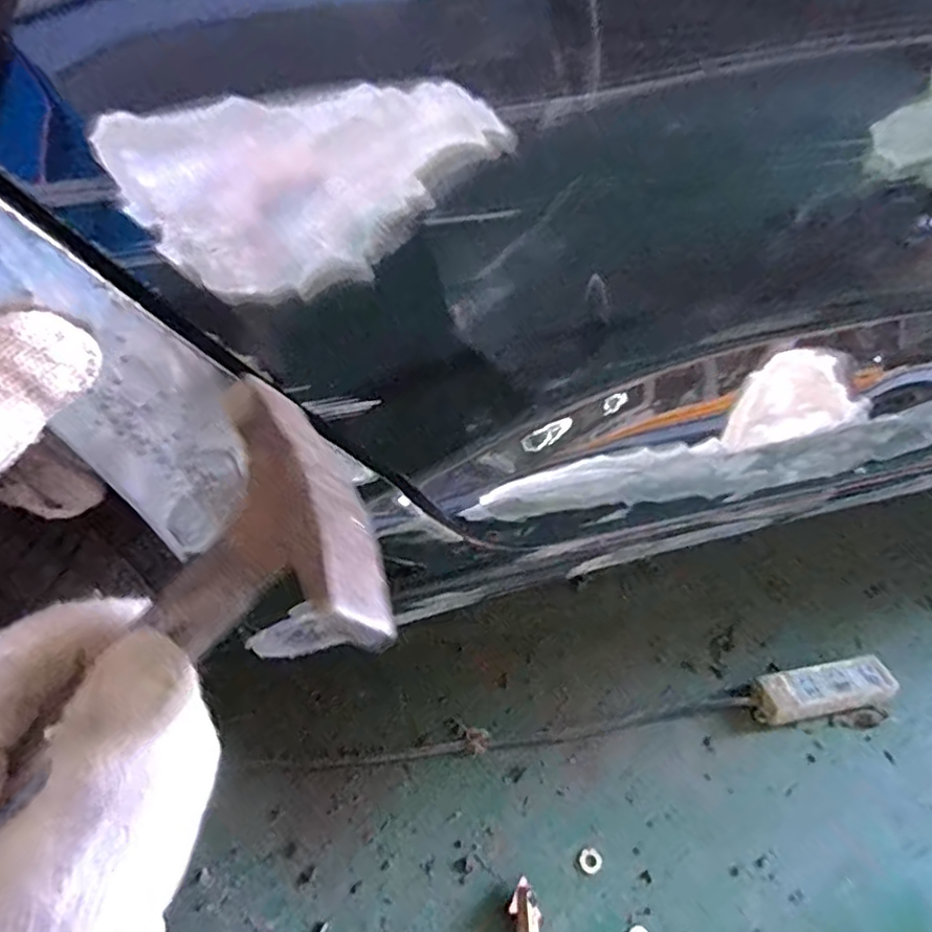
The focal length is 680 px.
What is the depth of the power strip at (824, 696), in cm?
85.2
